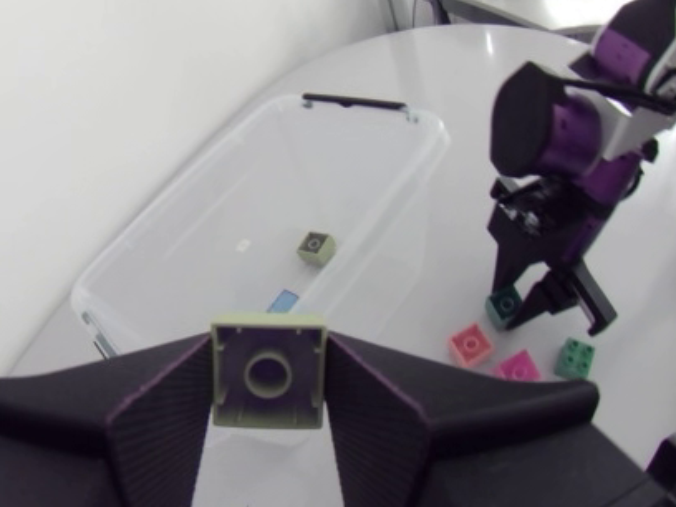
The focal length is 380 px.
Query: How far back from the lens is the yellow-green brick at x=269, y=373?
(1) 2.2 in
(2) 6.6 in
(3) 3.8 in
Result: 3
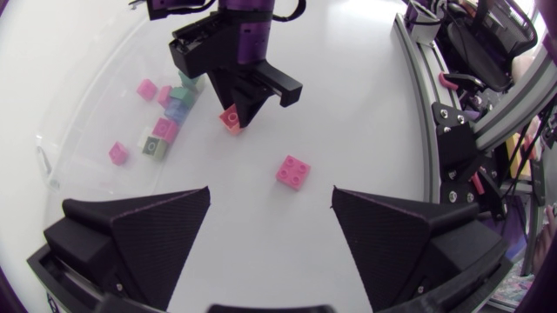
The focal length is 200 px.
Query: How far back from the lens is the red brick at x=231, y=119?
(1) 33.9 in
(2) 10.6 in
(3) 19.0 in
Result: 2
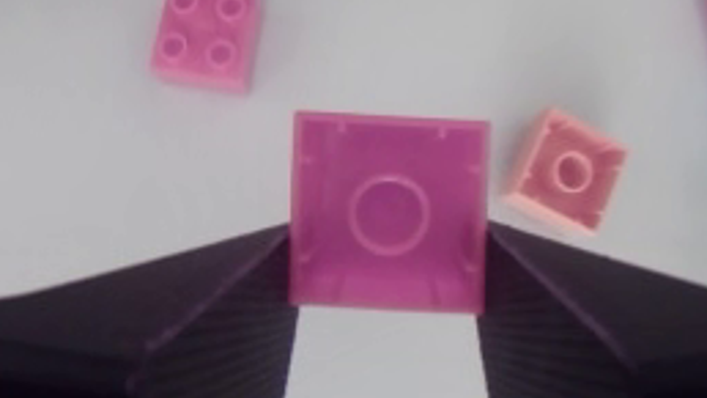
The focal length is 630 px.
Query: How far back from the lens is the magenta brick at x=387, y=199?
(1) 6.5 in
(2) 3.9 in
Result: 2
